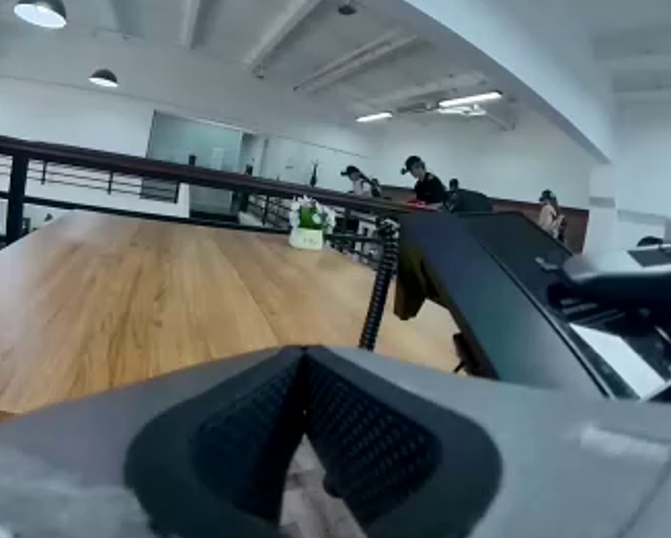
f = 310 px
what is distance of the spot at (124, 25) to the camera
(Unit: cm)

Roughly 374 cm

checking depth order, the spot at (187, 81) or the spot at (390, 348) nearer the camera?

The spot at (390, 348)

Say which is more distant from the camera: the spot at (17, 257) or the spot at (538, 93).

The spot at (538, 93)

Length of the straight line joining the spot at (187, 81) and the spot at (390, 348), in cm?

Roughly 656 cm

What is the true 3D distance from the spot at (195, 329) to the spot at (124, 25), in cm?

Roughly 663 cm

